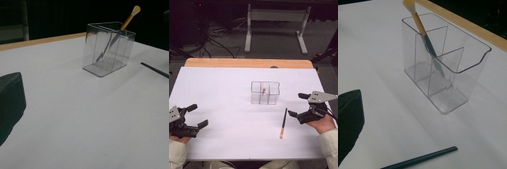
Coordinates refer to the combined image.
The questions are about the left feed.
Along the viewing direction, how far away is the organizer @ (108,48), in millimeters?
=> It's 308 mm away.
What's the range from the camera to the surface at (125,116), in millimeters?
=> I'd estimate 241 mm.
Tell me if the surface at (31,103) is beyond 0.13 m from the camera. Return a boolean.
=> true
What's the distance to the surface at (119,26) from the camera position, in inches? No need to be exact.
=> Depth: 16 in.
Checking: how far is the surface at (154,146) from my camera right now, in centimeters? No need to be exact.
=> Around 20 cm.
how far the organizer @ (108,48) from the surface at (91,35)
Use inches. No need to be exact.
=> 2 in
